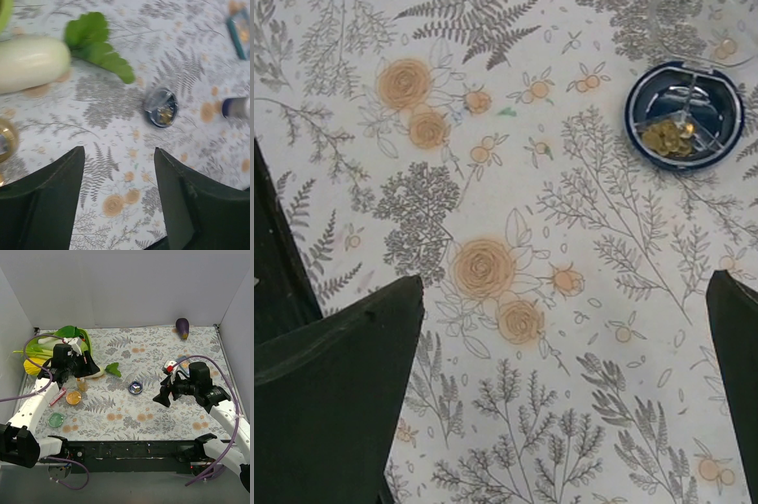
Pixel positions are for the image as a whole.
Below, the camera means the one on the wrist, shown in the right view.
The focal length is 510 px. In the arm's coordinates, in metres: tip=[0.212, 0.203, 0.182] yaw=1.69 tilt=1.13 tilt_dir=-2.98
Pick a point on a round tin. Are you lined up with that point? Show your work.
Round tin: at (684, 134)
Where the gripper would land if lowered vertically: (596, 322)
Gap right in the picture ≈ 0.058 m
Gap up in the picture ≈ 0.114 m
Picture right, in the arm's axes = (cos(yaw), sin(yaw)) = (cos(1.69), sin(1.69)) = (-0.119, 0.993)
Picture up, in the arm's axes = (-sin(yaw), cos(yaw)) = (-0.993, -0.119)
Move = gap right × picture right + gap up × picture up = 0.058 × (-0.119, 0.993) + 0.114 × (-0.993, -0.119) = (-0.120, 0.044) m
New position = tip + move = (0.212, 0.203) + (-0.120, 0.044) = (0.092, 0.247) m
Distance to move = √((-0.120)² + 0.044²) = 0.128 m
Lined up (within 0.02 m)? 0.128 ≥ 0.02, so no
